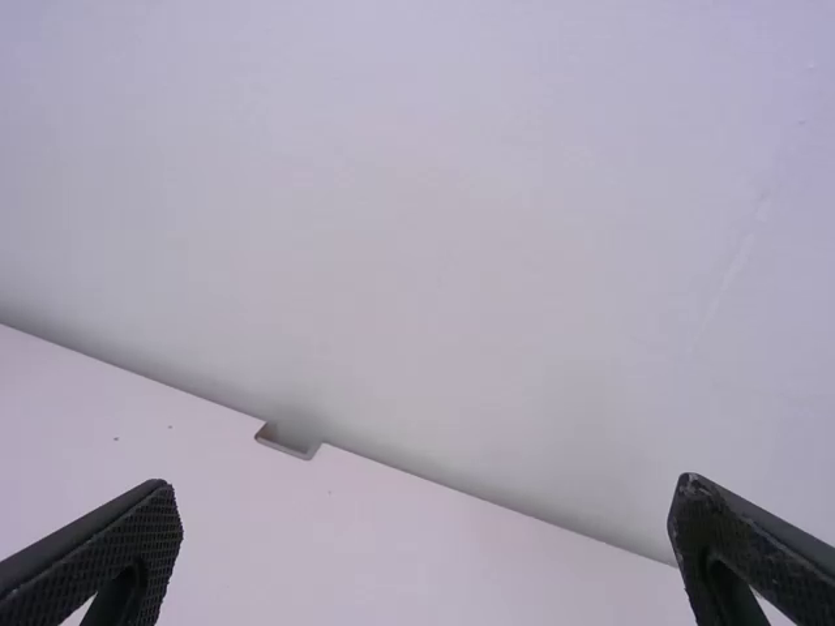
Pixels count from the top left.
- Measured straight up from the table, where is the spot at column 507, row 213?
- It's 11.1 inches up.
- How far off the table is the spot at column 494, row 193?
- Its height is 11.6 inches.
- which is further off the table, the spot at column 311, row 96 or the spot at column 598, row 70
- The spot at column 598, row 70 is higher.
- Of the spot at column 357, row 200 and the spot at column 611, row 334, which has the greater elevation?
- It's the spot at column 357, row 200.
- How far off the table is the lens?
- The camera is at 15.1 inches.
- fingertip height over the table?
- The drop is 12.2 inches.
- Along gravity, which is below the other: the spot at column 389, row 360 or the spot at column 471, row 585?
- The spot at column 471, row 585 is lower.
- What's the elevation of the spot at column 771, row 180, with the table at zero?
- It's 13.9 inches up.
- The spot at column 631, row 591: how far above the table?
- It's 0.0 inches up.
